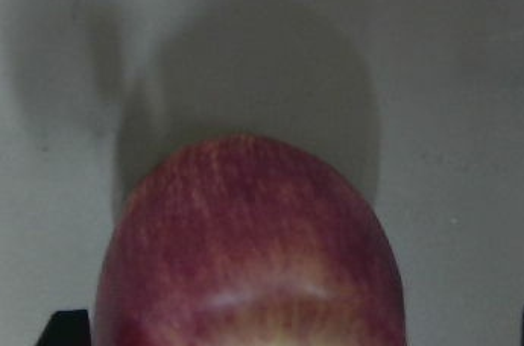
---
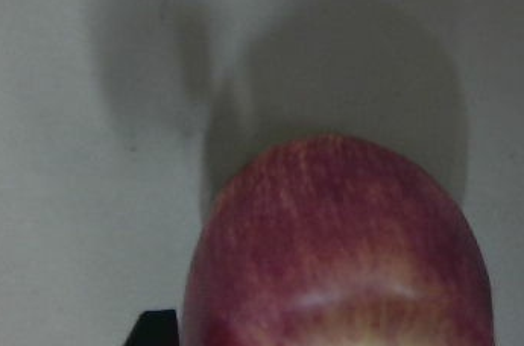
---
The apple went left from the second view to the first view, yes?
Yes.
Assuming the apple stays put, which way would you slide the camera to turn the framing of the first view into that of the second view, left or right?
Left.
